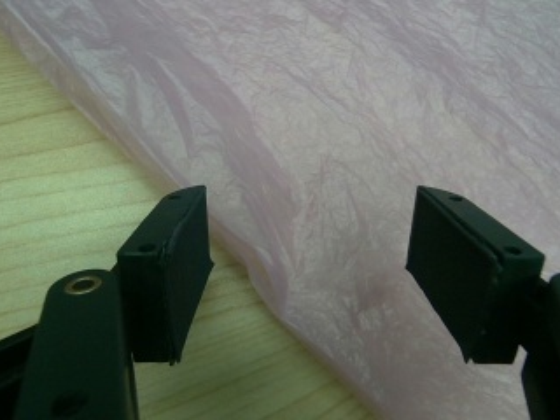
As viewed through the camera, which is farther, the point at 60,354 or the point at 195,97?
the point at 195,97

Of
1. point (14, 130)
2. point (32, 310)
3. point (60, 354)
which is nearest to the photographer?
point (60, 354)

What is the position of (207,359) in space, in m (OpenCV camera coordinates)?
(-0.020, 0.041, 0.103)

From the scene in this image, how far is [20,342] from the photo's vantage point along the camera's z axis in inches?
2.45

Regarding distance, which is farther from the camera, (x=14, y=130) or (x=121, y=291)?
(x=14, y=130)

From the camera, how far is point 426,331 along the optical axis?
0.112 m

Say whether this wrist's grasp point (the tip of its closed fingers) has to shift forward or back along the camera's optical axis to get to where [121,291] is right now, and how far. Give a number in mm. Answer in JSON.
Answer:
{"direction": "back", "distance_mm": 42}

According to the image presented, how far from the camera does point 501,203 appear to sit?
0.134 metres

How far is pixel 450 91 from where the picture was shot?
153mm

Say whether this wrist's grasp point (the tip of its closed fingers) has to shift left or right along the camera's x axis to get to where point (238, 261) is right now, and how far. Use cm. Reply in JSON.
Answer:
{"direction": "left", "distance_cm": 2.2}

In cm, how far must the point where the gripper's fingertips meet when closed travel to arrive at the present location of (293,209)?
1.4

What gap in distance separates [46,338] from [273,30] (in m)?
0.143

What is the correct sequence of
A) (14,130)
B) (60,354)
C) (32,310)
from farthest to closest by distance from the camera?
(14,130) > (32,310) > (60,354)

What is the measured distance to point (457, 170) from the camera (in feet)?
0.453

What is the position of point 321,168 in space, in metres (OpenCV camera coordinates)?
(0.014, -0.014, 0.132)

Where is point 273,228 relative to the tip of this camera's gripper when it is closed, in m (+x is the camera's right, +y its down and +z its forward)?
(-0.012, 0.004, 0.009)

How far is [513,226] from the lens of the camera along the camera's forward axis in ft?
0.430

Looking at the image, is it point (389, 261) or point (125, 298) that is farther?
point (389, 261)

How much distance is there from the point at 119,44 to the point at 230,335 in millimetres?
116

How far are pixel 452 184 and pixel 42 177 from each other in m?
0.138

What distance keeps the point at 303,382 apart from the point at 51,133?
0.113 m

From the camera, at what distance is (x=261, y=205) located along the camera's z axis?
12.3 cm

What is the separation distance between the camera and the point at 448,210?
0.087m

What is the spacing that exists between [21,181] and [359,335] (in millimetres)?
114

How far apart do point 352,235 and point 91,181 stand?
8.5 centimetres

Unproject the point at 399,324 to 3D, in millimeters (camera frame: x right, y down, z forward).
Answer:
(36, 34, 113)

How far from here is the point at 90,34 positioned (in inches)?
5.75
